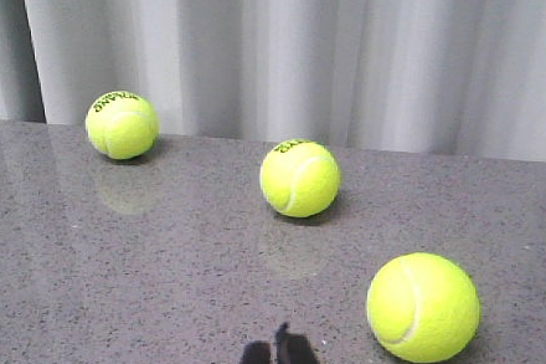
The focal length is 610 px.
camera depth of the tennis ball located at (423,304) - 35.3 cm
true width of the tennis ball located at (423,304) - 6.6 cm
